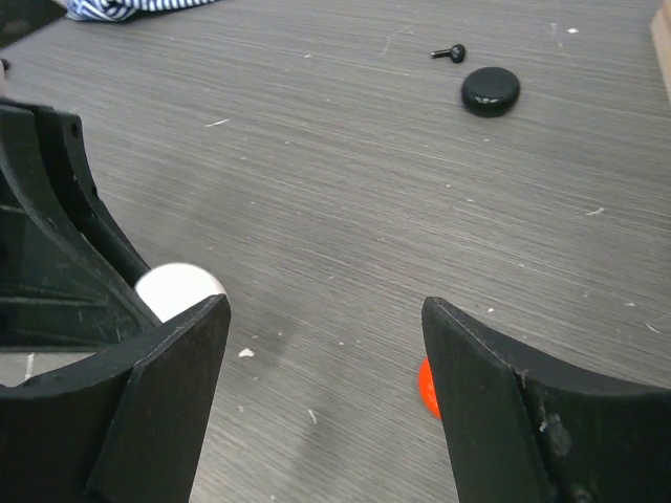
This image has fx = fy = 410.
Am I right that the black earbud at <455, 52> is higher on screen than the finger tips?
yes
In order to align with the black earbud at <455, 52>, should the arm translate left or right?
right
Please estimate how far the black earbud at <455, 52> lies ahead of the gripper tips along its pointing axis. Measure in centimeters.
31.8 cm
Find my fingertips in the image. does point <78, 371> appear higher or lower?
lower
